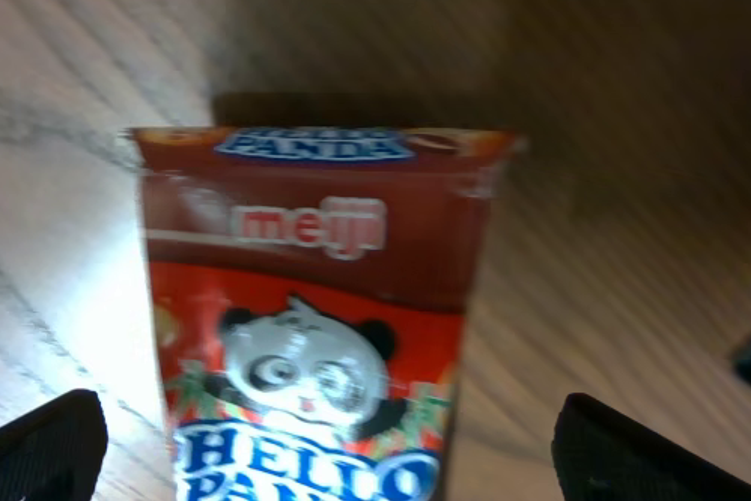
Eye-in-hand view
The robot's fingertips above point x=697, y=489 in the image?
yes
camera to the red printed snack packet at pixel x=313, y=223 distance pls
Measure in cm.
7.9 cm
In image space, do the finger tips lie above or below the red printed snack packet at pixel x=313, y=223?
below
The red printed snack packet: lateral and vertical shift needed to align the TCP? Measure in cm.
left: 0.1 cm and up: 4.1 cm
